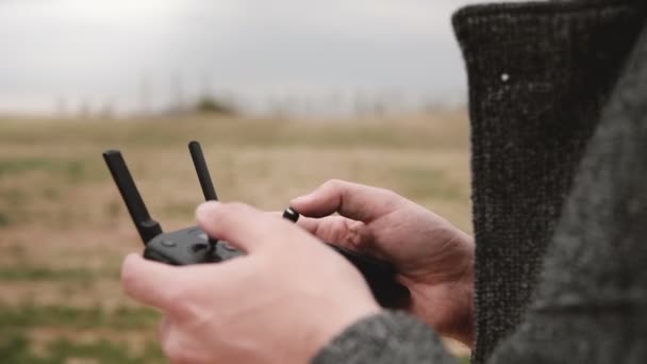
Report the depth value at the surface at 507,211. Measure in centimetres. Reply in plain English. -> 68 centimeters, roughly.
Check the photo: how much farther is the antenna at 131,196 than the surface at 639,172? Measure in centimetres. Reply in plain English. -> The antenna at 131,196 is farther by 13 centimeters.
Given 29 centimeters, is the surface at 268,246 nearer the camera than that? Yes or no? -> No
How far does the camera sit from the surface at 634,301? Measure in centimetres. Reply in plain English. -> The depth is 58 centimeters.
